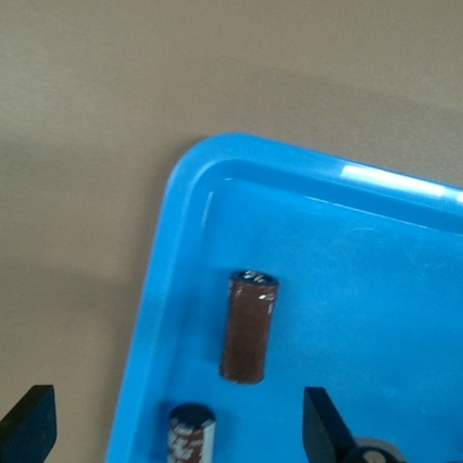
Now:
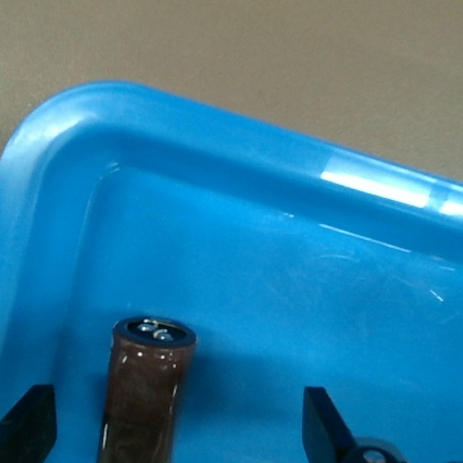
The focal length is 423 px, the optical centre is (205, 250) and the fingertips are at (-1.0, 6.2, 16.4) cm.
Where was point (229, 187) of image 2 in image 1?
[296, 188]
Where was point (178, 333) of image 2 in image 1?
[268, 278]
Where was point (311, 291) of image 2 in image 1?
[348, 251]
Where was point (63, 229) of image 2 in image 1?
[198, 218]
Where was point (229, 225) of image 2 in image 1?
[295, 211]
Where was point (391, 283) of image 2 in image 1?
[401, 244]
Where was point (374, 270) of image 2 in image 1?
[389, 236]
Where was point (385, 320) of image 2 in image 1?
[398, 268]
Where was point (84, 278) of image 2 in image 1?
[207, 247]
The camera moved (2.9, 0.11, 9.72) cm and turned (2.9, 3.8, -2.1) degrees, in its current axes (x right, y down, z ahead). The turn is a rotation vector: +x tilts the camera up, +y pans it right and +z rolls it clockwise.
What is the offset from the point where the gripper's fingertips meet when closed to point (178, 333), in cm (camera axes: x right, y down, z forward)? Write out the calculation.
Match in image 1: (268, 278)
Lens distortion: small
Without the rotation = (268, 278) rotated by (-2.9, -3.8, 2.1) degrees = (238, 301)
Parallax in x = 238 - 178 = 60 px
Pixels from centre = 238 - 205 = 33 px
Depth = (focal length * move right - pixels from centre * move ahead) / parallax = (423 * 2.9 - 33 * 9.72) / 60 = (1226.7 - 320.76) / 60 = 905.94 / 60 = 15.1 cm
Right of the camera = (x - centre x) * depth / focal length = (178 - 205) * 15.1 / 423 = -1.0 cm
Down from the camera = (y - centre y) * depth / focal length = (333 - 250) * 15.1 / 423 = 3.0 cm
From the fingertips = (right, down, depth) - fingertips = (-1.0, 3.0, 15.1) - (-1.0, 6.2, 16.4) = (0.0, -3.2, -1.3) cm
Would closing now pinch that exact spot? no
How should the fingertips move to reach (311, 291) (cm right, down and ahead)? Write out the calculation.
Match in image 1: (348, 251)
Lens distortion: small
Without the rotation = (348, 251) rotated by (-2.9, -3.8, 2.1) degrees = (317, 277)
Parallax in y = 277 - 291 = -14 px
Pixels from centre = 277 - 250 = 27 px
Depth = (focal length * move down - pixels from centre * move ahead) / parallax = (423 * 0.11 - 27 * 9.72) / (-14) = (46.53 - 262.44) / (-14) = -215.91 / (-14) = 15.4 cm
Right of the camera = (x - centre x) * depth / focal length = (311 - 205) * 15.4 / 423 = 3.9 cm
Down from the camera = (y - centre y) * depth / focal length = (291 - 250) * 15.4 / 423 = 1.5 cm
From the fingertips = (right, down, depth) - fingertips = (3.9, 1.5, 15.4) - (-1.0, 6.2, 16.4) = (4.9, -4.7, -1.0) cm
Would closing now pinch that exact spot? no
